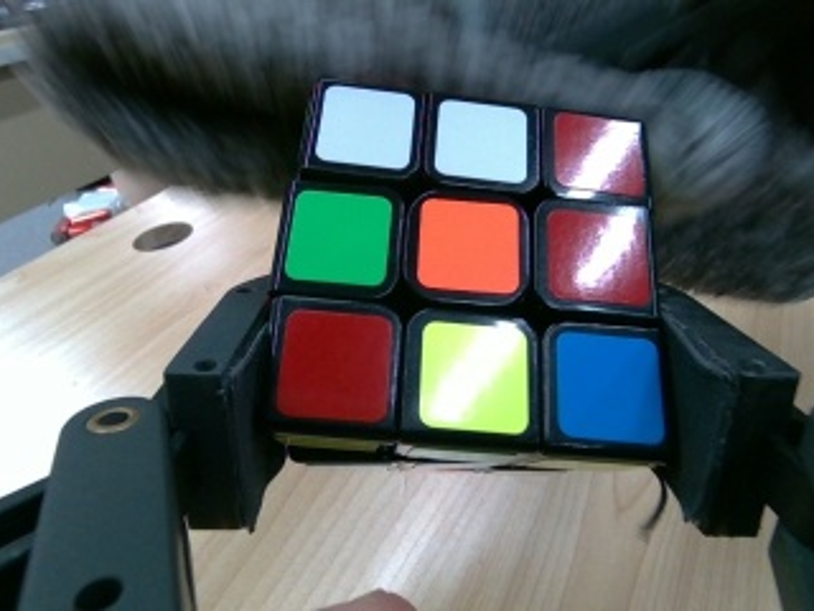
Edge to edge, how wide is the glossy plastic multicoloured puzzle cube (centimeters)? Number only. 6.3
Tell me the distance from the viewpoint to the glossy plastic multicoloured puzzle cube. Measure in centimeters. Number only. 8.9
